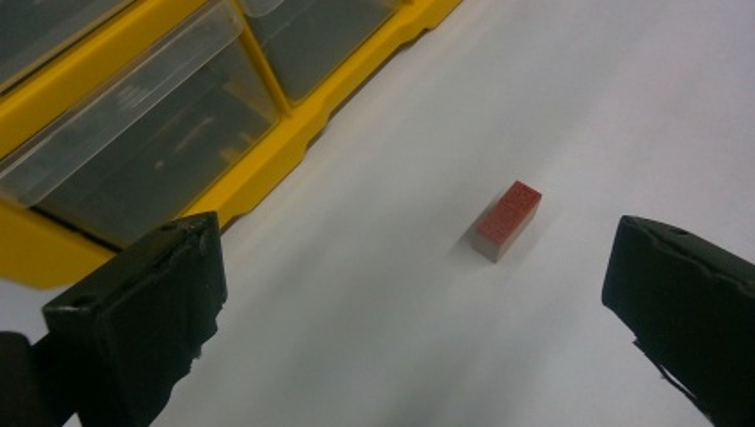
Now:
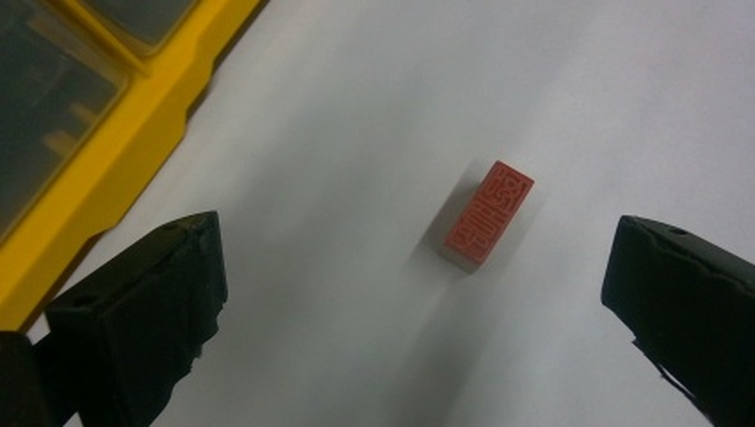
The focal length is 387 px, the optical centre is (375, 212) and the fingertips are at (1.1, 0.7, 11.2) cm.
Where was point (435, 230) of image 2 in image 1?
[470, 229]
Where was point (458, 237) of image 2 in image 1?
[485, 225]
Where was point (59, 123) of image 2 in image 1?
[231, 143]
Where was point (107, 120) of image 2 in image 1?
[260, 143]
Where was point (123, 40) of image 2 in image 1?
[283, 94]
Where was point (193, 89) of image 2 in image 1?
[314, 129]
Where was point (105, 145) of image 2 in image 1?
[256, 158]
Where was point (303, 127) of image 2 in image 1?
[383, 158]
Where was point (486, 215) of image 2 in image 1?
[507, 212]
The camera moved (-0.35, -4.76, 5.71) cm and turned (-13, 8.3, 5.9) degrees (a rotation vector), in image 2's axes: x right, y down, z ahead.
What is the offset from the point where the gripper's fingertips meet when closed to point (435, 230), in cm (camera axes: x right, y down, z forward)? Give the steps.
Match in image 1: (470, 229)
Lens distortion: small
Corrected for the turn = (470, 229) rotated by (13, -8.3, -5.9) degrees = (410, 134)
Parallax in y = 134 - 230 = -96 px
Pixels from centre = 134 - 212 = -78 px
Depth = (focal length · move down - pixels from centre · move ahead) / parallax = (387 · (-4.76) - (-78) · 5.71) / (-96) = (-1842.12 - (-445.38)) / (-96) = -1396.74 / (-96) = 14.5 cm
Right of the camera = (x - centre x) · depth / focal length = (435 - 375) · 14.5 / 387 = 2.2 cm
Down from the camera = (y - centre y) · depth / focal length = (230 - 212) · 14.5 / 387 = 0.7 cm
From the fingertips = (right, down, depth) - fingertips = (2.2, 0.7, 14.5) - (1.1, 0.7, 11.2) = (1.1, 0.0, 3.3) cm
Between the fingers? no
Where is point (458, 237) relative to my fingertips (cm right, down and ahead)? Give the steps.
Match in image 1: (485, 225)
Lens distortion: small
Corrected for the turn = (485, 225) rotated by (13, -8.3, -5.9) degrees = (424, 129)
Parallax in y = 129 - 237 = -108 px
Pixels from centre = 129 - 212 = -83 px
Depth = (focal length · move down - pixels from centre · move ahead) / parallax = (387 · (-4.76) - (-83) · 5.71) / (-108) = (-1842.12 - (-473.93)) / (-108) = -1368.19 / (-108) = 12.7 cm
Right of the camera = (x - centre x) · depth / focal length = (458 - 375) · 12.7 / 387 = 2.7 cm
Down from the camera = (y - centre y) · depth / focal length = (237 - 212) · 12.7 / 387 = 0.8 cm
From the fingertips = (right, down, depth) - fingertips = (2.7, 0.8, 12.7) - (1.1, 0.7, 11.2) = (1.6, 0.1, 1.5) cm
Between the fingers? maybe
